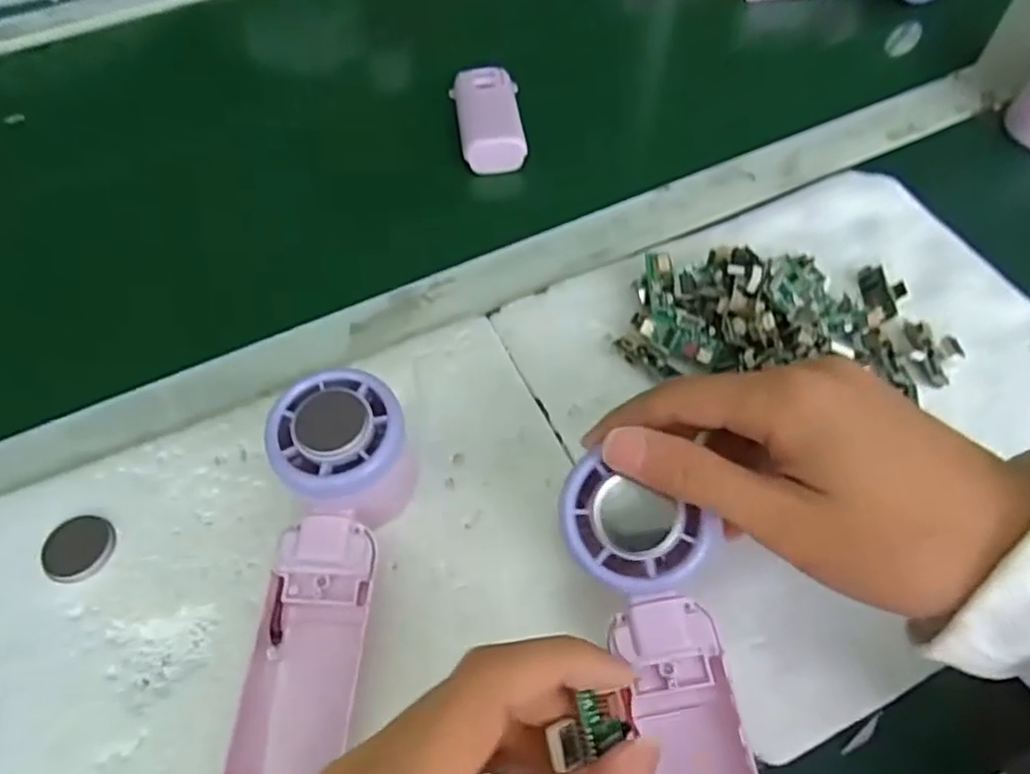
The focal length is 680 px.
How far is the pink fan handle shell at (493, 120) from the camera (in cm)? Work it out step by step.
Opposite edges: (479, 67), (497, 174)
Physical size ≈ 7.6 cm
Size in the image = √((497 − 479)² + (174 − 67)²) = 109 px
Depth = focal length × physical size ÷ size in the image = 680 × 7.6 ÷ 109 = 47.4 cm
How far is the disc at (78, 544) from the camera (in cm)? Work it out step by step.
Opposite edges: (42, 547), (115, 547)
Physical size ≈ 3.3 cm
Size in the image = 115 − 42 = 73 px
Depth = focal length × physical size ÷ size in the image = 680 × 3.3 ÷ 73 = 30.7 cm
